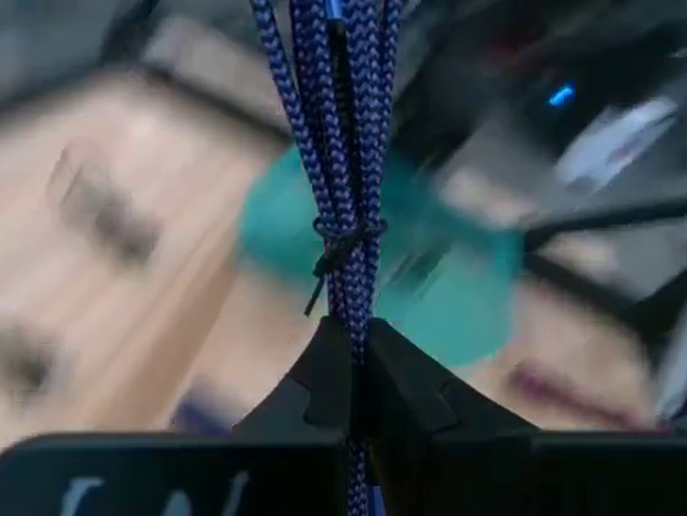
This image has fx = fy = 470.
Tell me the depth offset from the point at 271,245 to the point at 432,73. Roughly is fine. 9 cm farther.
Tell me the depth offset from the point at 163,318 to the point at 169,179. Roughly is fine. 11 cm farther.
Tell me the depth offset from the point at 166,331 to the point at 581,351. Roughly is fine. 19 cm farther.
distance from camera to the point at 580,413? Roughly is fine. Maybe 45 cm.
